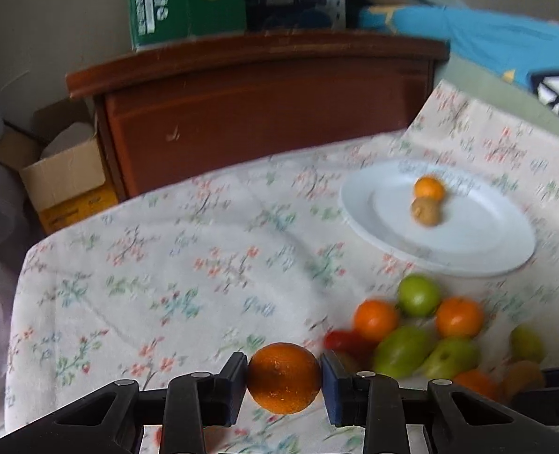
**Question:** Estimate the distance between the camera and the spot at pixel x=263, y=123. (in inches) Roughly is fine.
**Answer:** 16 in

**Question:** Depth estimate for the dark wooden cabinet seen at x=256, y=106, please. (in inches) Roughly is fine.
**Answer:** 15 in

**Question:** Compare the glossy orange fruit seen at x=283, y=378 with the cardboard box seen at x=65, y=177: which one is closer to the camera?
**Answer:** the glossy orange fruit

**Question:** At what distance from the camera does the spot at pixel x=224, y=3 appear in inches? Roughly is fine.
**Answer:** 12 in

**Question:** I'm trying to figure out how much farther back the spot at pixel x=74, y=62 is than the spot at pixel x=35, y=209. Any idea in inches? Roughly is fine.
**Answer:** 6 in

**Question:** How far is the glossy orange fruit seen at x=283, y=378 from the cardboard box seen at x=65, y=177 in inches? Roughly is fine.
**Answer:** 18 in

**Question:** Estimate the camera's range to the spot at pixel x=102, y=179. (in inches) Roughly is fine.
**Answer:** 18 in

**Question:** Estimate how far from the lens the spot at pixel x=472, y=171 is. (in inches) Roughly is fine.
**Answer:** 16 in

